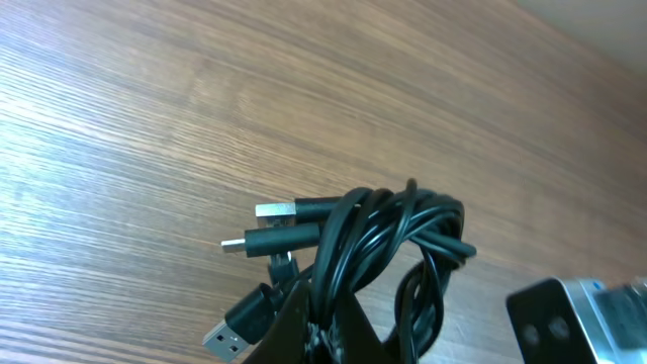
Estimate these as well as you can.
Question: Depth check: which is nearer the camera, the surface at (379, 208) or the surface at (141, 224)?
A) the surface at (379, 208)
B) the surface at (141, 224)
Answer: A

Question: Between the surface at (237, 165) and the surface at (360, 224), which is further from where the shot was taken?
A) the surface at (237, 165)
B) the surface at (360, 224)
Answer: A

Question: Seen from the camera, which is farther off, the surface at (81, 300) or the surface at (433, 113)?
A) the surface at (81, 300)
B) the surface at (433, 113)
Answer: B

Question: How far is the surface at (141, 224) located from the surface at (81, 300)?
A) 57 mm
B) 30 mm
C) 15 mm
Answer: A

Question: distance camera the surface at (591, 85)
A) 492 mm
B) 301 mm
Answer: A

